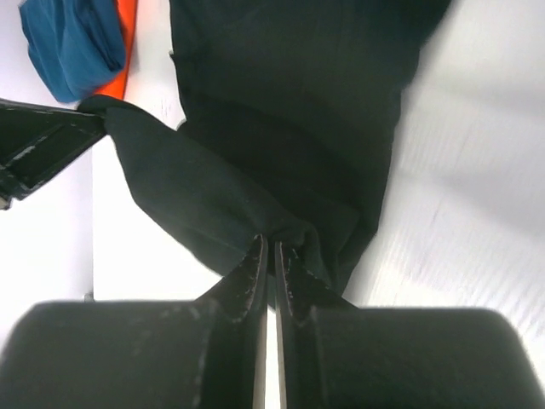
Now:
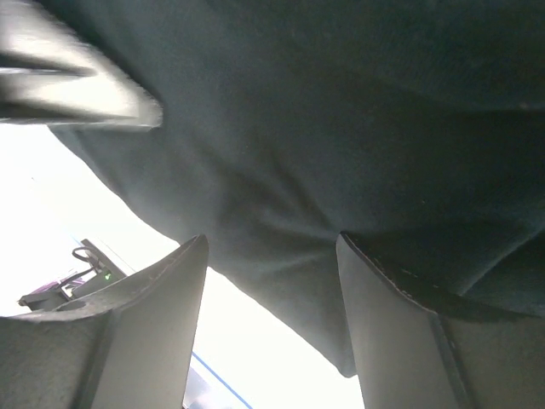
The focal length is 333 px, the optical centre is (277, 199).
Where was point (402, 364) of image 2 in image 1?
on the gripper
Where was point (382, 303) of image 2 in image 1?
on the gripper
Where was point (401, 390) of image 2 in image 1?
on the gripper
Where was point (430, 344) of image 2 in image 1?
on the gripper
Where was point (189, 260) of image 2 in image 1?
on the gripper
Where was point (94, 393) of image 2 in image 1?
on the gripper
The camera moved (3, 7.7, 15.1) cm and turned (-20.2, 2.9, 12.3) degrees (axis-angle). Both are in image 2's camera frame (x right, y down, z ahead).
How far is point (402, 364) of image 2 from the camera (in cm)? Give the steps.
Match in image 1: it moves with the camera, so can't triangulate
Depth by eye ≈ 7.5 cm
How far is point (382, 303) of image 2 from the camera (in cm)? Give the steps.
Match in image 1: it moves with the camera, so can't triangulate
Depth by eye ≈ 9.0 cm
